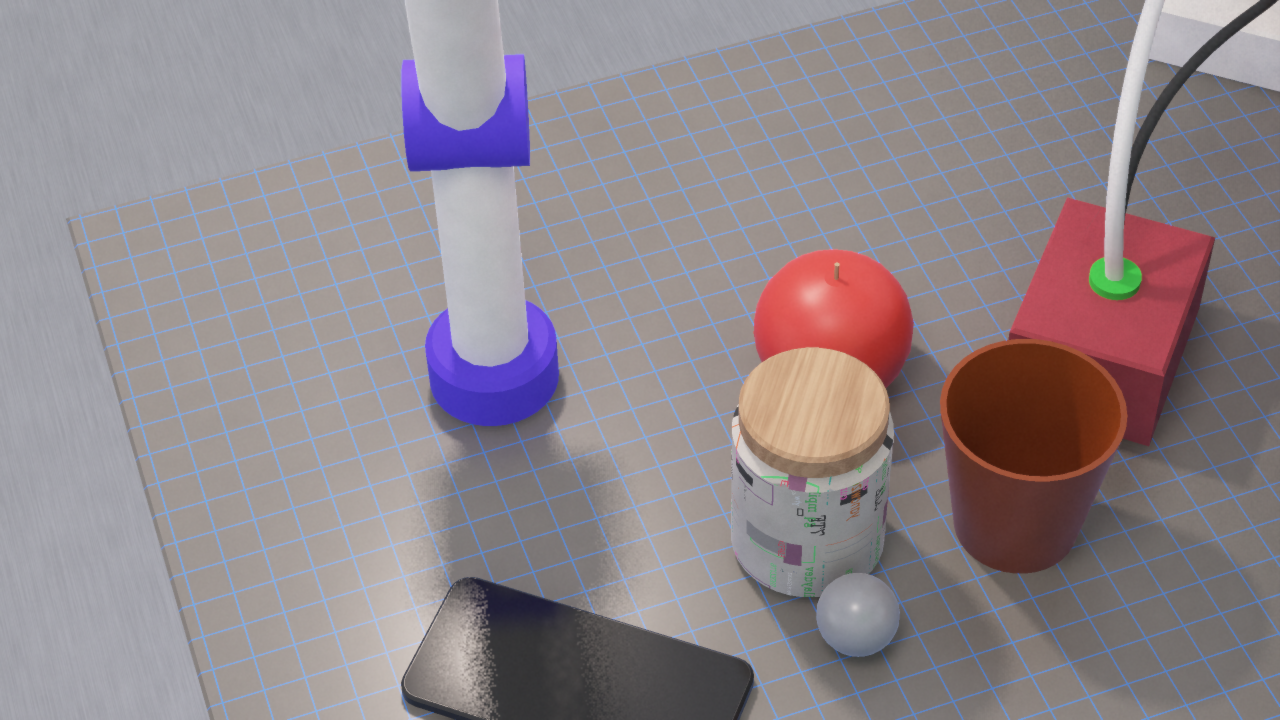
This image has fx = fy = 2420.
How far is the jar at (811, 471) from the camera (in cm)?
121.0
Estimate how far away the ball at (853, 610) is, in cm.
113.7
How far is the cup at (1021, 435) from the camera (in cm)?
119.9
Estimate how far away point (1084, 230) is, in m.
1.267
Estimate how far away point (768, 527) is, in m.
1.151
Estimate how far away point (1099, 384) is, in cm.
116.6
